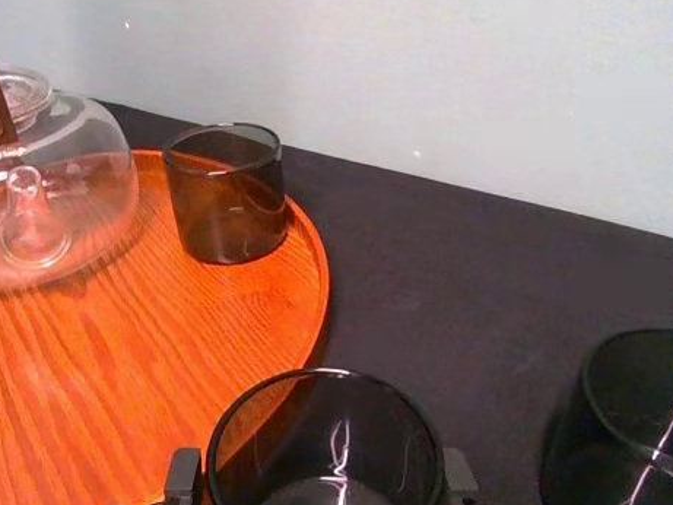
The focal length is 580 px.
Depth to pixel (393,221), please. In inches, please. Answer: Roughly 14.6 in
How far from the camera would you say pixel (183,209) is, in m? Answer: Roughly 0.316 m
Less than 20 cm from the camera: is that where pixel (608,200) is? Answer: No
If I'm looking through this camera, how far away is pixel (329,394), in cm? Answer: Roughly 18.9 cm
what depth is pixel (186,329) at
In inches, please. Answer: Roughly 11.1 in
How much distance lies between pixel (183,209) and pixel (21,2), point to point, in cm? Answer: Roughly 44.3 cm
